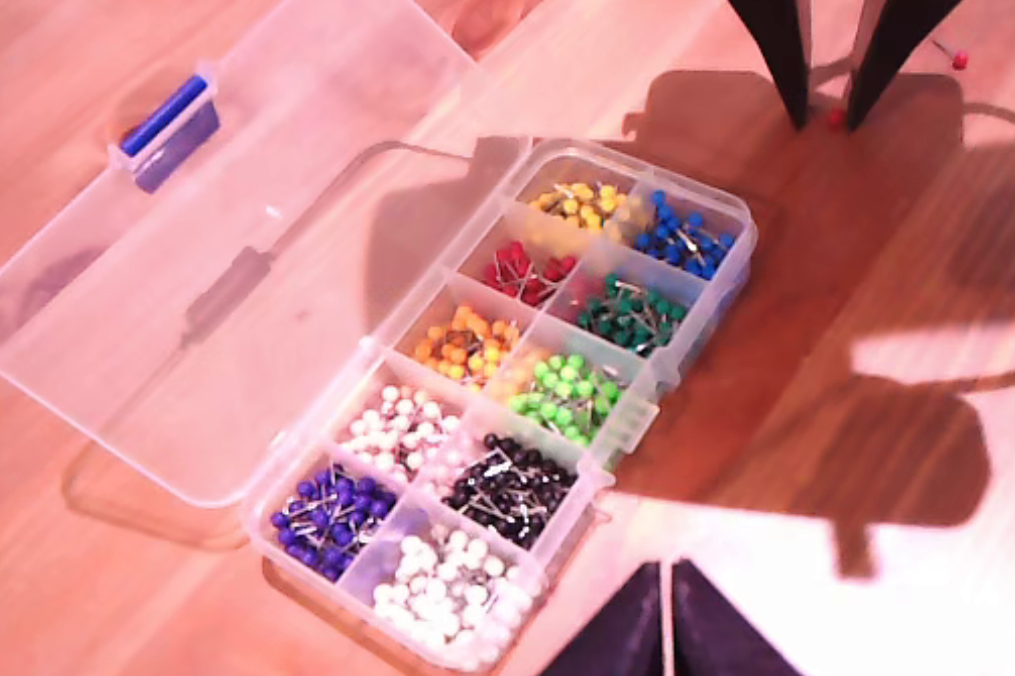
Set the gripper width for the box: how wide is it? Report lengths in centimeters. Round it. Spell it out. thirteen centimetres
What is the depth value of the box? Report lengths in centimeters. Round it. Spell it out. twenty-five centimetres
